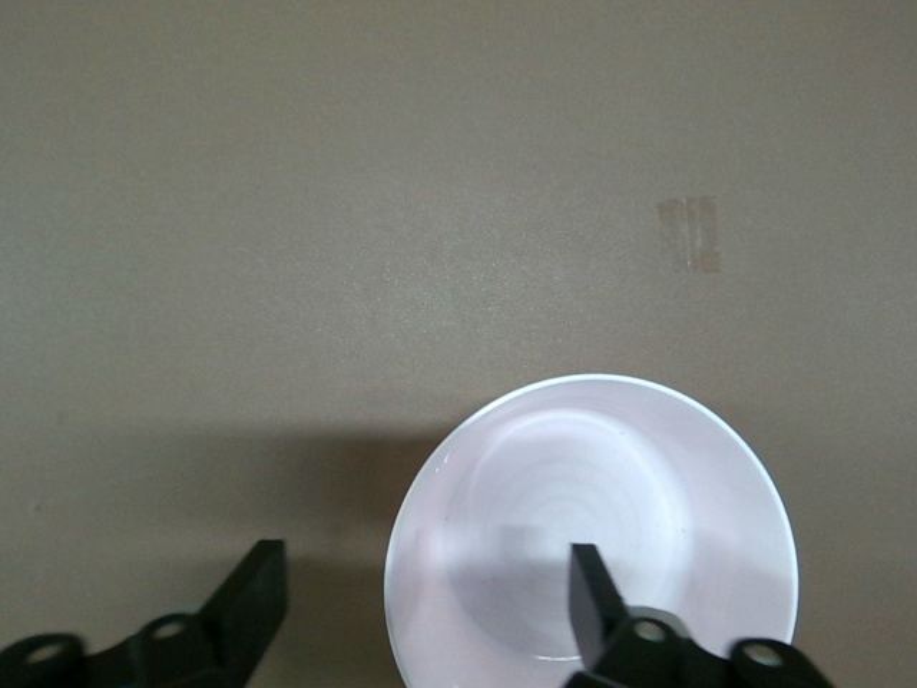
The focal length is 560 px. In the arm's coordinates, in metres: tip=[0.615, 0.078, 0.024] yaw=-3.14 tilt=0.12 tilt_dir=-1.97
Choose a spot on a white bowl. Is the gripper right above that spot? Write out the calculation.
White bowl: pixel (612, 462)
Spot straight below the gripper: (429, 536)
Offset right in the image ≈ 0.065 m
Offset up in the image ≈ 0.022 m
Image right, in the arm's axes = (cos(yaw), sin(yaw)) = (cos(-3.14), sin(-3.14)) = (-1.000, -0.002)
Image up, in the arm's axes = (-sin(yaw), cos(yaw)) = (0.002, -1.000)
Move = offset right * image right + offset up * image up = 0.065 * (-1.000, -0.002) + 0.022 * (0.002, -1.000) = (-0.065, -0.022) m
Goal = tip + move = (0.615, 0.078) + (-0.065, -0.022) = (0.550, 0.056) m
Length of the move = sqrt((-0.065)^2 + (-0.022)^2) = 0.069 m
Lined up (within 0.02 m)? 0.069 >= 0.02, so no
